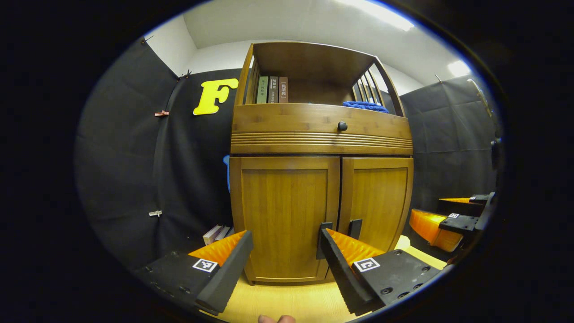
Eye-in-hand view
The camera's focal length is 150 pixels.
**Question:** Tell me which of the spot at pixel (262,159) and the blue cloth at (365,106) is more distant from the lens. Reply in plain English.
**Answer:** Looking at the spot at pixel (262,159) and the blue cloth at (365,106), the one further back is the blue cloth at (365,106).

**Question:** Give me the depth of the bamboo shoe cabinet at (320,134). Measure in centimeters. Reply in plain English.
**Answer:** The range from the camera to the bamboo shoe cabinet at (320,134) is 35.5cm.

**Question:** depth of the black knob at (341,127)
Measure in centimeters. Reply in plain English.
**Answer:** Along the camera's viewing axis, the black knob at (341,127) is 33.4cm out.

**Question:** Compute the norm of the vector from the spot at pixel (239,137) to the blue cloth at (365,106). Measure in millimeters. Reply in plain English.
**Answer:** Measured point to point, the spot at pixel (239,137) and the blue cloth at (365,106) are 467mm apart.

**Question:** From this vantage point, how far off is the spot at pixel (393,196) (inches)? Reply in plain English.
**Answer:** Along the camera's viewing axis, the spot at pixel (393,196) is 13.8in out.

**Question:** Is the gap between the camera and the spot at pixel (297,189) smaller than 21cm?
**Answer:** No.

